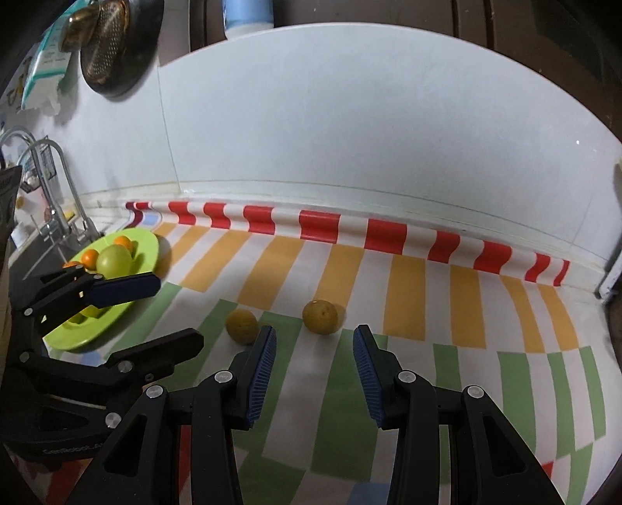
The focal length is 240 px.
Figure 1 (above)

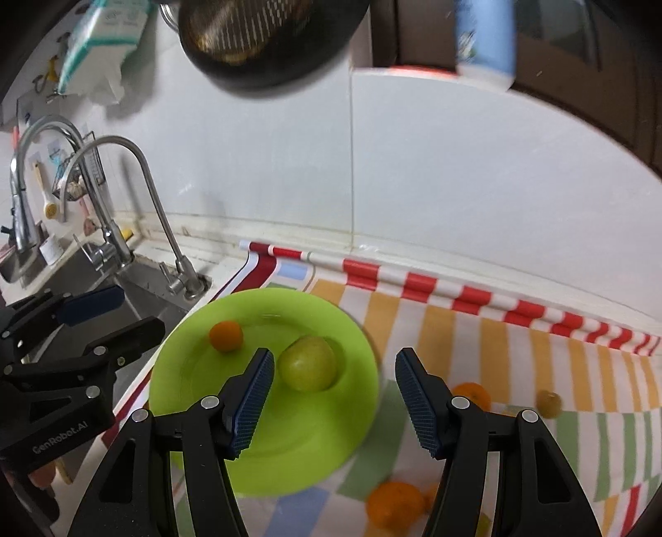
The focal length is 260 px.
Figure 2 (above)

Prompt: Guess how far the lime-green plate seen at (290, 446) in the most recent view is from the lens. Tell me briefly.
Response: It's about 170 mm away.

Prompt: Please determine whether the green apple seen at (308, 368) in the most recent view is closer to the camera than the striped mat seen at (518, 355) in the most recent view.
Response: yes

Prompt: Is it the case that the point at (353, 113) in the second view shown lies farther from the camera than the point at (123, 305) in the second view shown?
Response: no

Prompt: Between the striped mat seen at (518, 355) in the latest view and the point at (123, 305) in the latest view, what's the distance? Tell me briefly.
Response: Somewhere around 593 mm.

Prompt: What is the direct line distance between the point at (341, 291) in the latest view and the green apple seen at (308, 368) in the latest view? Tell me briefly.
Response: That's roughly 136 mm.

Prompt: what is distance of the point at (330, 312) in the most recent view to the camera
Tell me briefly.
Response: 263 mm.

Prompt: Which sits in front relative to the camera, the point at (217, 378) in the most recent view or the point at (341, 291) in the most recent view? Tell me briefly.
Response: the point at (217, 378) in the most recent view

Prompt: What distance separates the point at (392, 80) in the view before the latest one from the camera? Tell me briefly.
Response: I'd say 162 mm.

